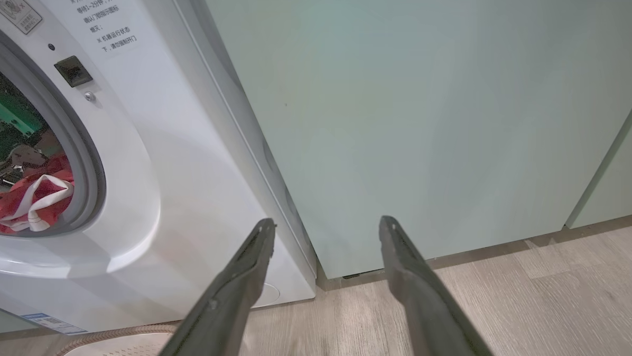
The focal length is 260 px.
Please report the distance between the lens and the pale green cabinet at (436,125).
26.3 cm
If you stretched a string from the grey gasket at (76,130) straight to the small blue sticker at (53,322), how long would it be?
53.4 cm
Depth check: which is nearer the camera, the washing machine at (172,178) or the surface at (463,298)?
the washing machine at (172,178)
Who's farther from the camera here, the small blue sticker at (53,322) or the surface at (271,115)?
the small blue sticker at (53,322)
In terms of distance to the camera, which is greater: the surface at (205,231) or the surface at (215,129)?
the surface at (205,231)
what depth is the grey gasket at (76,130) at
25.9 cm
